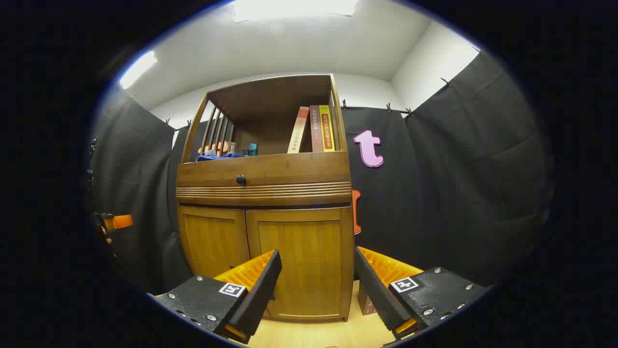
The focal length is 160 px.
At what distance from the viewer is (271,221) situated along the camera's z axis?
1.216 ft

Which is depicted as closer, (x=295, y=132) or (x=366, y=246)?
(x=295, y=132)

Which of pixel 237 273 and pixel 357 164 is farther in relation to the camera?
pixel 357 164

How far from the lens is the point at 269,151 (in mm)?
811

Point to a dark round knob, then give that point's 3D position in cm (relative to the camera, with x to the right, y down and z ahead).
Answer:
(241, 180), at (-17.4, 0.7, 35.7)

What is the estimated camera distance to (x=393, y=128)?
100.2 centimetres

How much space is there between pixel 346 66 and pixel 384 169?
79.32 inches

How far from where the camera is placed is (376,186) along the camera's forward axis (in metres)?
0.915

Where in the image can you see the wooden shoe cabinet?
(265, 179)

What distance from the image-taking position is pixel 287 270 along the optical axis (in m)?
0.351

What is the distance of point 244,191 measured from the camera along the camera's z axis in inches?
14.70

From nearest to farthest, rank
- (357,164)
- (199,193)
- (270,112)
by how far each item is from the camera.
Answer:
(199,193)
(270,112)
(357,164)

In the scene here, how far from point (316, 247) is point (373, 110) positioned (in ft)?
3.858

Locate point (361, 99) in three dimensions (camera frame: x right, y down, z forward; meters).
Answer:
(0.649, -1.123, 1.668)

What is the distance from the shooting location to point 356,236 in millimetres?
861

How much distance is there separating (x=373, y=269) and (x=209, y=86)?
2.730 m

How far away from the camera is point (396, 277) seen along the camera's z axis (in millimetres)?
72

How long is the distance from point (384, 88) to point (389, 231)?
2.180 meters

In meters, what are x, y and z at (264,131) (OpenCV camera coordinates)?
(-0.271, -0.304, 0.844)
